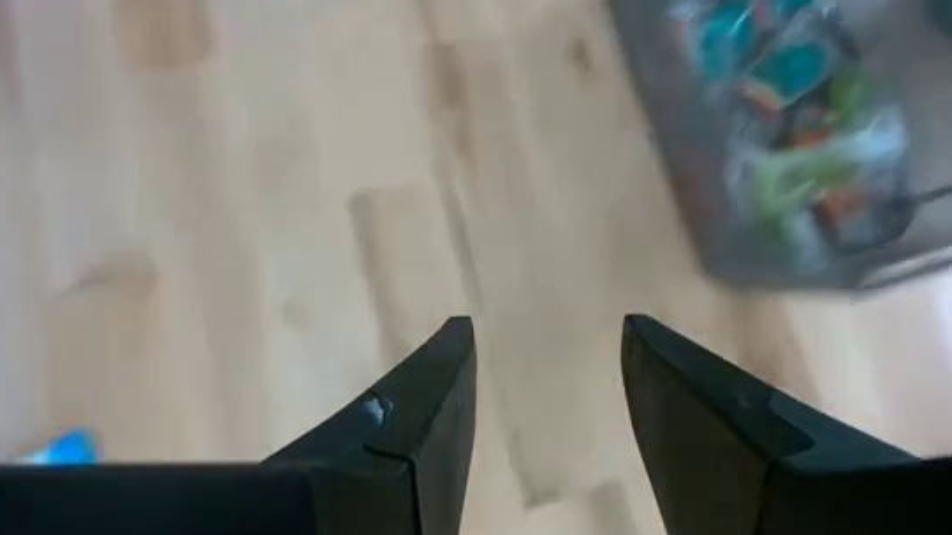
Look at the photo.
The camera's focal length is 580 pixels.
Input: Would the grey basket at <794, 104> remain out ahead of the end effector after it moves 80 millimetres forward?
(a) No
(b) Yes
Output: (b) Yes
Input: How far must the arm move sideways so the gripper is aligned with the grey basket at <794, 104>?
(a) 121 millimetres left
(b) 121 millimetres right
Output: (b) 121 millimetres right
